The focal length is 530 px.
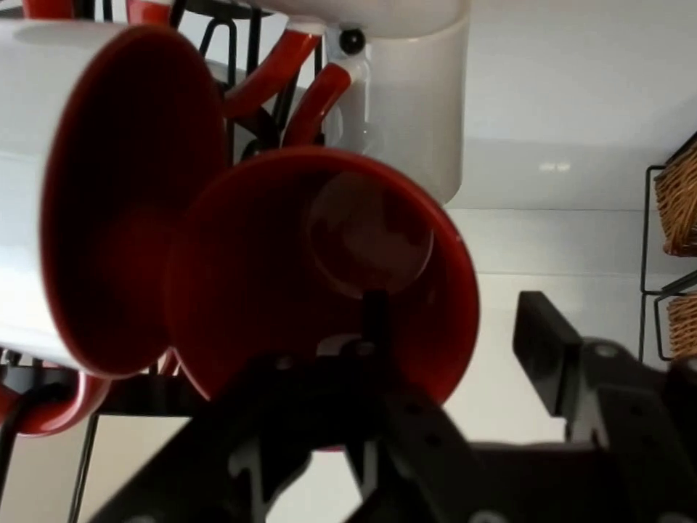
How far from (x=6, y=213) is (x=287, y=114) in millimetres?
165

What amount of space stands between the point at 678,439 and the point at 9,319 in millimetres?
138

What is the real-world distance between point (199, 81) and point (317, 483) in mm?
805

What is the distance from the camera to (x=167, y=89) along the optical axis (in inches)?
5.71

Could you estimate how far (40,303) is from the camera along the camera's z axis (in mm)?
117

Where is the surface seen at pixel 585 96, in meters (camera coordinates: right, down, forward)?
(0.234, -0.164, 0.525)

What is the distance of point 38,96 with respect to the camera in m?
0.11

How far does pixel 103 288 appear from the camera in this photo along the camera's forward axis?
146mm

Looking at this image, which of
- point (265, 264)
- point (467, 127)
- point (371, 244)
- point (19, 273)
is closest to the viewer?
point (19, 273)

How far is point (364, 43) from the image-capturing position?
0.24 meters

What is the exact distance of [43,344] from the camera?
12.5 cm

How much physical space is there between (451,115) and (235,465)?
244mm

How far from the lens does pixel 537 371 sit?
15.0cm

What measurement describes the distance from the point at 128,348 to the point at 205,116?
0.225 ft

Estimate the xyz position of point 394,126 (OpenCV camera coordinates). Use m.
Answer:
(0.024, -0.070, 0.277)

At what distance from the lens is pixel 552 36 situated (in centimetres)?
44.5

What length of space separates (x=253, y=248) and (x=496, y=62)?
38.0cm

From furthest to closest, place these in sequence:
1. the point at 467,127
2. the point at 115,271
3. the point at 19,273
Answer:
1. the point at 467,127
2. the point at 115,271
3. the point at 19,273

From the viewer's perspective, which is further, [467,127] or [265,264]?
[467,127]

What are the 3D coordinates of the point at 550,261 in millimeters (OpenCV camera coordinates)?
(309, -1, 811)

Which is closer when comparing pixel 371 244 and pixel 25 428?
pixel 25 428

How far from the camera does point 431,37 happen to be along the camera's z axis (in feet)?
0.81

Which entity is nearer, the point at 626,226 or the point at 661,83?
the point at 661,83
